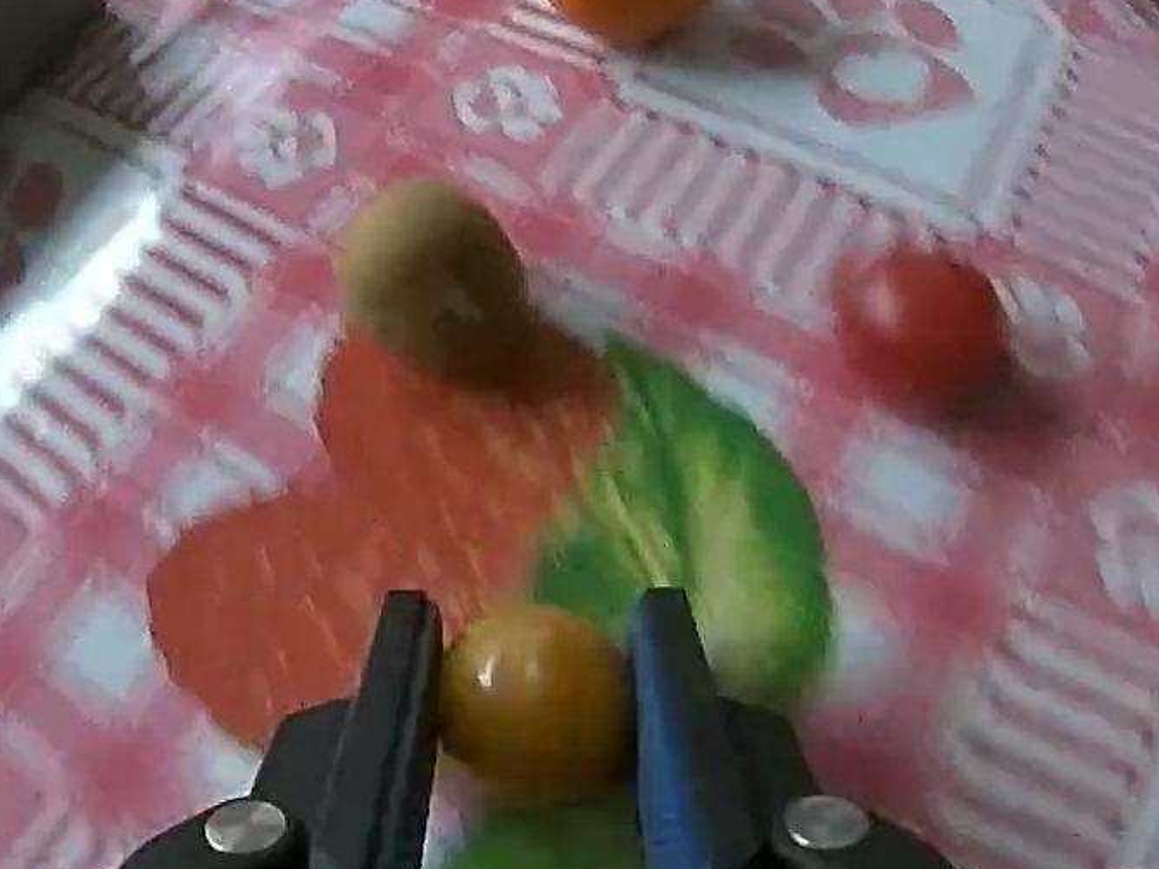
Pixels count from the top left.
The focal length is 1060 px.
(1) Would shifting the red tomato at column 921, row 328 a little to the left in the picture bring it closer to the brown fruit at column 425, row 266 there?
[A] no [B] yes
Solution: [B]
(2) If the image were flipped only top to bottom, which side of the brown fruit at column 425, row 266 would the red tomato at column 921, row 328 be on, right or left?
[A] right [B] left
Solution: [A]
